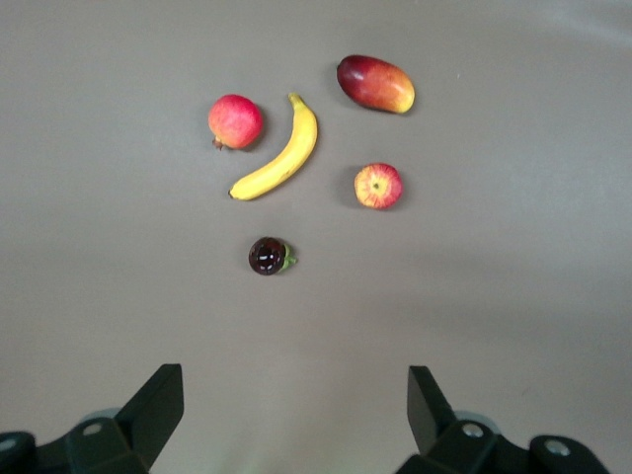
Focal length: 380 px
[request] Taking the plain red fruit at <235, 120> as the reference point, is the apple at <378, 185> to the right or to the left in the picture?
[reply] right
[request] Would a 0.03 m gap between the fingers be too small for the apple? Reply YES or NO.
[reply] YES
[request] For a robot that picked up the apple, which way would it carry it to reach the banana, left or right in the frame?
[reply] left
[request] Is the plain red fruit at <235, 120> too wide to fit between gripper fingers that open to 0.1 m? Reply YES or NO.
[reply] NO
